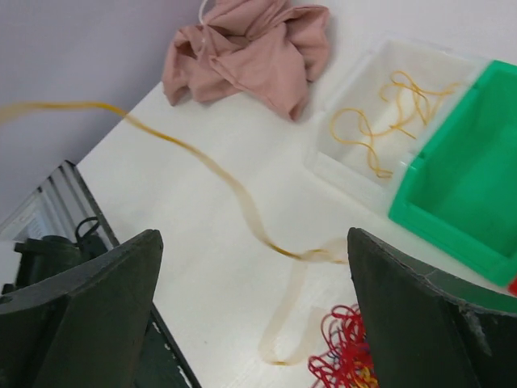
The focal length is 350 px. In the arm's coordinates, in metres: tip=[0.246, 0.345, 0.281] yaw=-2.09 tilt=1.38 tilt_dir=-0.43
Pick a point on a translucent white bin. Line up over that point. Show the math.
Translucent white bin: pixel (439, 68)
Spot straight below the gripper: (350, 317)
Error right in the image ~ 0.136 m
Error up in the image ~ 0.246 m
Image right, in the arm's axes = (cos(yaw), sin(yaw)) = (cos(-2.09), sin(-2.09)) = (-0.496, -0.868)
Image up, in the arm's axes = (-sin(yaw), cos(yaw)) = (0.868, -0.496)
Move = error right * image right + error up * image up = 0.136 * (-0.496, -0.868) + 0.246 * (0.868, -0.496) = (0.146, -0.240) m
Target = tip + move = (0.246, 0.345) + (0.146, -0.240) = (0.392, 0.105) m
Distance to move = sqrt(0.146**2 + (-0.240)**2) = 0.281 m
Lined up already (within 0.02 m)? 0.281 >= 0.02, so no
